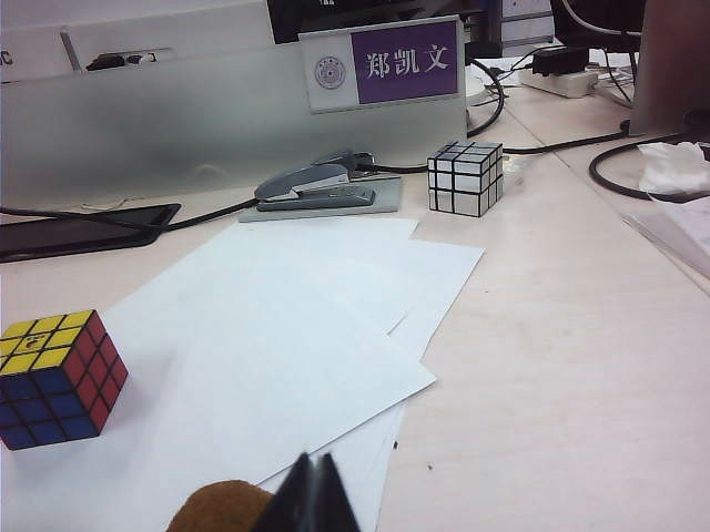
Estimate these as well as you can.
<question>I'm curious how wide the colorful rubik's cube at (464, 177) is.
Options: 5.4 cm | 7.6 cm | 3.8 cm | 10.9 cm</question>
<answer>7.6 cm</answer>
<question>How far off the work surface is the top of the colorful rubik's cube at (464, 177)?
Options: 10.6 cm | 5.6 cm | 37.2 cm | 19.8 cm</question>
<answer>5.6 cm</answer>
